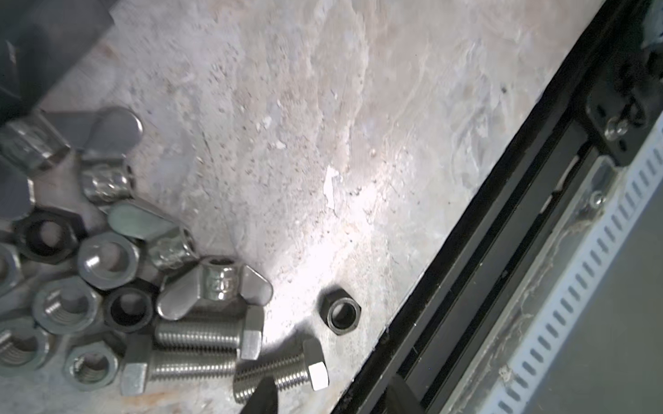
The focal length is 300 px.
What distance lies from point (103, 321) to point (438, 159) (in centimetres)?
20.0

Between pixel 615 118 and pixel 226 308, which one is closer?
pixel 226 308

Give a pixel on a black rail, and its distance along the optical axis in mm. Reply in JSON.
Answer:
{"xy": [445, 313], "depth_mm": 208}

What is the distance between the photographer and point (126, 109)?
131mm

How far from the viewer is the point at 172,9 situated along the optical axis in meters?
0.146

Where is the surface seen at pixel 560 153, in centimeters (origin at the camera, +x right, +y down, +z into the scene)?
(17.0, -3.7, 22.6)

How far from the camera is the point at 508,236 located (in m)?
0.218

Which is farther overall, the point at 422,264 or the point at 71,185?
the point at 422,264

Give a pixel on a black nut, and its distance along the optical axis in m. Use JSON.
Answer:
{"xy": [343, 311], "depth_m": 0.180}

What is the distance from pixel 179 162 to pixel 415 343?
0.585 ft

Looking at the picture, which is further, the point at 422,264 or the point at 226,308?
the point at 422,264

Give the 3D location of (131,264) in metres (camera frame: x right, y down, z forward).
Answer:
(-0.090, 0.024, 0.137)

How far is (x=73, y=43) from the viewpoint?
122mm

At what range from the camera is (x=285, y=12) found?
6.35 inches

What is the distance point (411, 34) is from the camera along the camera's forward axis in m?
0.184

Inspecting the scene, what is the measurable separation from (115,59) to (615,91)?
31.7cm

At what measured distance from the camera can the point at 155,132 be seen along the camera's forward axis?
147 millimetres

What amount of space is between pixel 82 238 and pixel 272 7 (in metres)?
0.137

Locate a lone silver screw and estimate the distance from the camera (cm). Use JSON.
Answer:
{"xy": [298, 367], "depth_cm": 16.1}

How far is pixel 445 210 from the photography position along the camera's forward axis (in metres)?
0.201
